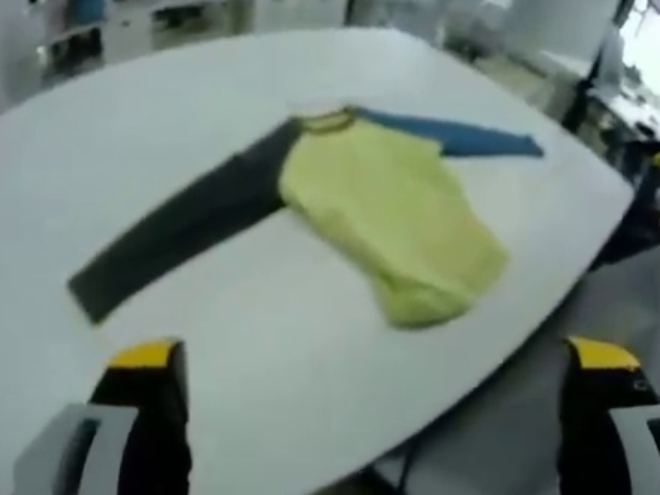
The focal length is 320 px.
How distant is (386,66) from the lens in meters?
0.814

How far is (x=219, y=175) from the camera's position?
1.492 feet

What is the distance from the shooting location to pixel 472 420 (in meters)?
0.267

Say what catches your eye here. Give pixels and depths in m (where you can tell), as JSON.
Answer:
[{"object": "white table", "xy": [59, 145]}, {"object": "long-sleeved shirt", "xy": [397, 213], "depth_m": 0.434}]

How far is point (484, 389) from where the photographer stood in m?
0.293

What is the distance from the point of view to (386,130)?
56.7 centimetres

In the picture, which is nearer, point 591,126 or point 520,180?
point 520,180

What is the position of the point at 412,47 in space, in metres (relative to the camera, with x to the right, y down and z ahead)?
(0.294, -0.749, 0.993)

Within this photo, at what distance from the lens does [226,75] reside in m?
0.688

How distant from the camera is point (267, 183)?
1.480 ft

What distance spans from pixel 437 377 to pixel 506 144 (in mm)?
546

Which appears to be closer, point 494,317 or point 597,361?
point 597,361

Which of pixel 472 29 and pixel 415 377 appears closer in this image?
pixel 415 377

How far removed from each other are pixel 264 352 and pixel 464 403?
21.2 centimetres

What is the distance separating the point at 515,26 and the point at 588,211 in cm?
501.5

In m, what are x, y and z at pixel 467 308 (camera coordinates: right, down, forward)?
(0.161, 0.076, 0.349)

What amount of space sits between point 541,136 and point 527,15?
4703 mm

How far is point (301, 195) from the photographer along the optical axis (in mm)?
436
